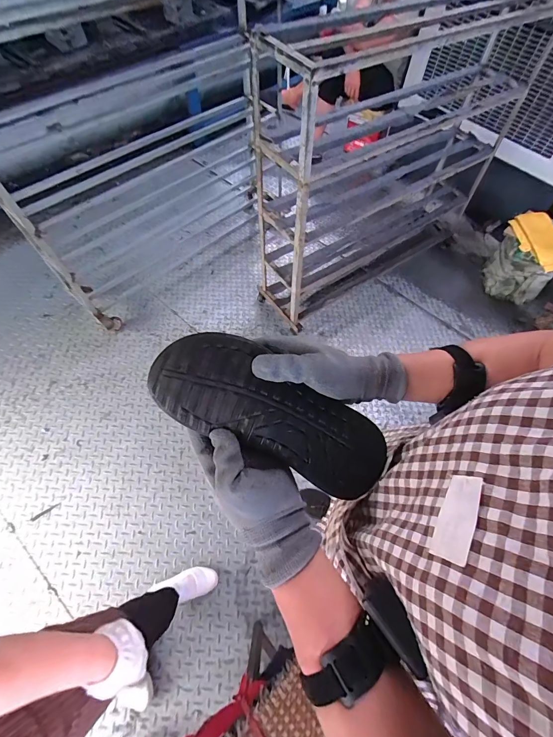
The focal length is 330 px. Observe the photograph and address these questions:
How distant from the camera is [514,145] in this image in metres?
1.760

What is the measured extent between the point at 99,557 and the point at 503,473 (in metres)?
1.419

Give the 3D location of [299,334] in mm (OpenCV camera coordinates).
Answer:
(126, -176, 1712)

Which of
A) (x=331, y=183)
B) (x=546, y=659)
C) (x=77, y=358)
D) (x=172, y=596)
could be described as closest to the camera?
(x=546, y=659)

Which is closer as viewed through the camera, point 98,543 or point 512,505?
point 512,505

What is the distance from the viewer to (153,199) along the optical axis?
1.904 meters

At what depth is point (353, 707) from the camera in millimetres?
252

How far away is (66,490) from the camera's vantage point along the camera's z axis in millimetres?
1354

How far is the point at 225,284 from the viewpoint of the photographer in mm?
1905

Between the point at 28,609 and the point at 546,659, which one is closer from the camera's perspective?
the point at 546,659

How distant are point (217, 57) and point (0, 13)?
869 mm

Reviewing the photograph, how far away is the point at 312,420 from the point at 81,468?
4.477ft

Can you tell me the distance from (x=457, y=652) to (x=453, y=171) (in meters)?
1.930

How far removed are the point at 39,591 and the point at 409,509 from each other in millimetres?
1433

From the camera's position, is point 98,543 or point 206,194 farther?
point 206,194

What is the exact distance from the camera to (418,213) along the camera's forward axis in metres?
1.892

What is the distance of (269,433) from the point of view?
13.78 inches

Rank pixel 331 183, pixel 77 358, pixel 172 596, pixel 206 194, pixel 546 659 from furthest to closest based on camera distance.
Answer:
1. pixel 206 194
2. pixel 77 358
3. pixel 331 183
4. pixel 172 596
5. pixel 546 659

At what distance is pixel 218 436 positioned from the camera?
0.347 meters

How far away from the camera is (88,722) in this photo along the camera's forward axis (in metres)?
0.588

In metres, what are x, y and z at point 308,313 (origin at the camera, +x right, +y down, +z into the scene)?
(0.174, -0.286, 1.724)

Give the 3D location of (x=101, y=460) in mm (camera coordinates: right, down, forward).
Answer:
(-700, 375, 1402)

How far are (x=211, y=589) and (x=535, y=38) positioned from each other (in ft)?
9.114
